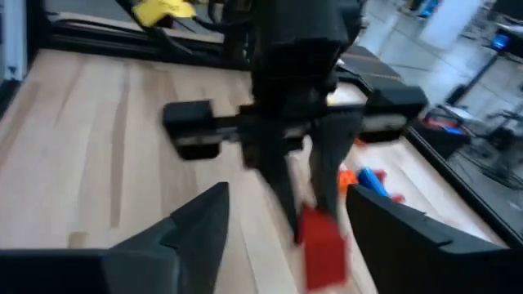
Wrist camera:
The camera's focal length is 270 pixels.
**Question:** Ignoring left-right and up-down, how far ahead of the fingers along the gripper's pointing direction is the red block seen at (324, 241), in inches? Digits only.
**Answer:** 1.0

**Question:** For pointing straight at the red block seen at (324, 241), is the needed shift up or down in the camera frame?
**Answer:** down

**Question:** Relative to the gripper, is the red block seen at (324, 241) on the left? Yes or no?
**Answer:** No.

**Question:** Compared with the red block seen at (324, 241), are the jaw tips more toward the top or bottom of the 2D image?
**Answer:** Top.

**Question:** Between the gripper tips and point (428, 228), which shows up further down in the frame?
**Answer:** Point (428, 228).

